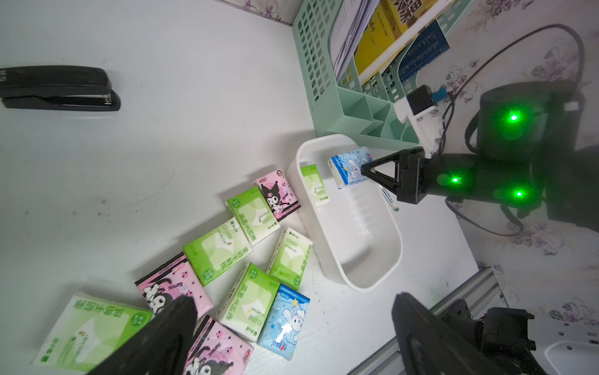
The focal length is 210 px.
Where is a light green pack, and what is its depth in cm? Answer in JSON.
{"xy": [244, 310], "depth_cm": 26.5}
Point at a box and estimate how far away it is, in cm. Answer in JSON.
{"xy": [221, 247], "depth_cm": 27.6}
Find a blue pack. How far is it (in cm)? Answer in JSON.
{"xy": [285, 317], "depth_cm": 28.6}
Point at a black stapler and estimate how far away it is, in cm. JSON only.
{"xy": [61, 87], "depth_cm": 24.2}
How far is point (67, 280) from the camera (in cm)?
22.2
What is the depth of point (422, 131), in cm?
29.4
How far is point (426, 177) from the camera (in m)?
0.29
